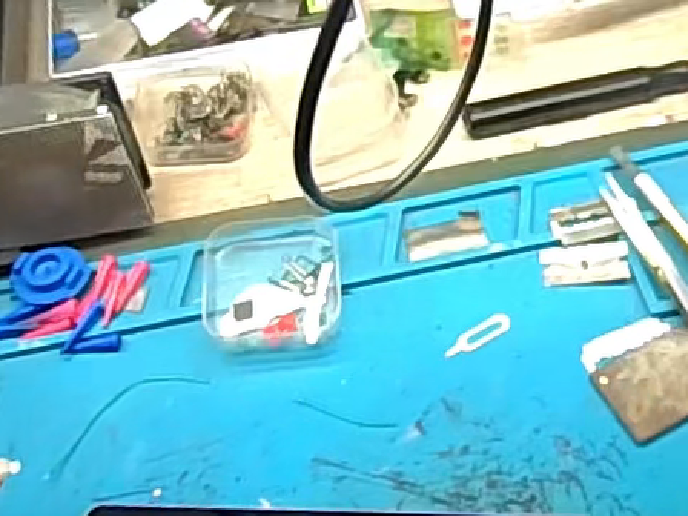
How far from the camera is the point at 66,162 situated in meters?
0.419

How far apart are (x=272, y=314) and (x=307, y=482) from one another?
79mm

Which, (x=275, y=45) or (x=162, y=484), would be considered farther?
(x=275, y=45)

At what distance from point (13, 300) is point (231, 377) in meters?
0.114

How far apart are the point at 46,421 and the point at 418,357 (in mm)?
166

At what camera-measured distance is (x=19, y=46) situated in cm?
52.7

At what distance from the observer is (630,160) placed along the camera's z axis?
45.0 centimetres

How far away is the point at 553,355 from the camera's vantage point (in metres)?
0.408

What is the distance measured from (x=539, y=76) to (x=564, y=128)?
1.56 inches

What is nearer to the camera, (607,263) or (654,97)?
(607,263)

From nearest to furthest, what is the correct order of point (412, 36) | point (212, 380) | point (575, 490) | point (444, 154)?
point (575, 490)
point (212, 380)
point (444, 154)
point (412, 36)

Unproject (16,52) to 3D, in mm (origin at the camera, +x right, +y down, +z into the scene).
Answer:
(-184, -115, 525)

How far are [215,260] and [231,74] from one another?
0.115 meters

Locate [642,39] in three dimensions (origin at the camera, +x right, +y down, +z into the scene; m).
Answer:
(0.164, -0.120, 0.505)

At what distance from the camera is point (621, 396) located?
393 mm

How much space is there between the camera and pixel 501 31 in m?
0.514

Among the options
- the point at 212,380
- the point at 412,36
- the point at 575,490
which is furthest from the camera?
the point at 412,36

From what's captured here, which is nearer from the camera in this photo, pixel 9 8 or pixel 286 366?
pixel 286 366

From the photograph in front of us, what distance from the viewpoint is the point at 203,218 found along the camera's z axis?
47.2 centimetres

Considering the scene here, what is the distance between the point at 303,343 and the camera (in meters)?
0.419

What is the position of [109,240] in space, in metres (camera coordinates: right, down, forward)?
(-0.116, -0.009, 0.463)

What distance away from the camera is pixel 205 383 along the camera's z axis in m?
0.415

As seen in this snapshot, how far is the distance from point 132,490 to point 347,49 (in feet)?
0.851
